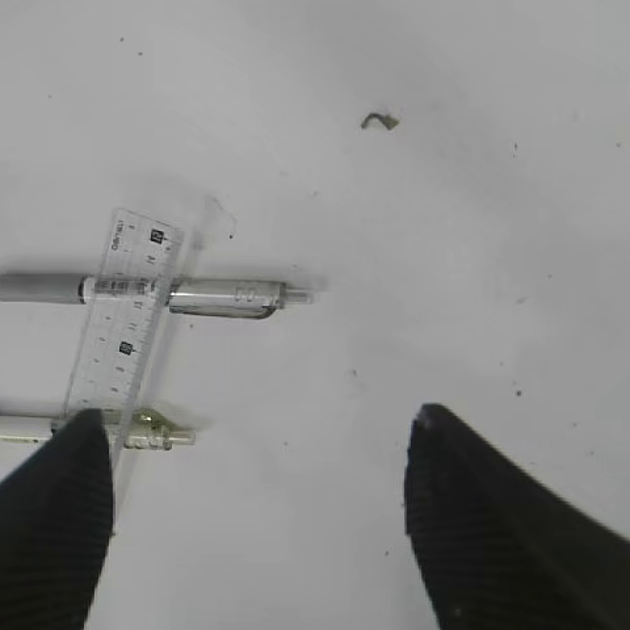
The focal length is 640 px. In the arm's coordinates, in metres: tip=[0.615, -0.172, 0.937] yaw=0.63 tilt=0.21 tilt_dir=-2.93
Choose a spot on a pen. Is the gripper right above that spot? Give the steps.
Pen: pixel (215, 298)
Where the gripper would land: (318, 234)
Error right in the picture ≈ -0.040 m
Error up in the picture ≈ -0.026 m
Picture right, in the arm's axes = (cos(yaw), sin(yaw)) = (cos(0.63), sin(0.63)) = (0.808, 0.589)
Picture up, in the arm's axes = (-sin(yaw), cos(yaw)) = (-0.589, 0.808)
Move = error right × picture right + error up × picture up = -0.040 × (0.808, 0.589) + (-0.026) × (-0.589, 0.808) = (-0.017, -0.045) m
New position = tip + move = (0.615, -0.172) + (-0.017, -0.045) = (0.598, -0.217) m
Distance to move = √((-0.017)² + (-0.045)²) = 0.048 m
Lined up (within 0.02 m)? 0.048 ≥ 0.02, so no
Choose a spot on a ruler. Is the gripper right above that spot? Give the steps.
Ruler: pixel (143, 246)
Where the gripper would land: (318, 234)
Error right in the picture ≈ -0.073 m
Error up in the picture ≈ -0.008 m
Picture right, in the arm's axes = (cos(yaw), sin(yaw)) = (cos(0.63), sin(0.63)) = (0.808, 0.589)
Picture up, in the arm's axes = (-sin(yaw), cos(yaw)) = (-0.589, 0.808)
Move = error right × picture right + error up × picture up = -0.073 × (0.808, 0.589) + (-0.008) × (-0.589, 0.808) = (-0.054, -0.049) m
New position = tip + move = (0.615, -0.172) + (-0.054, -0.049) = (0.561, -0.221) m
Distance to move = √((-0.054)² + (-0.049)²) = 0.073 m
Lined up (within 0.02 m)? 0.073 ≥ 0.02, so no
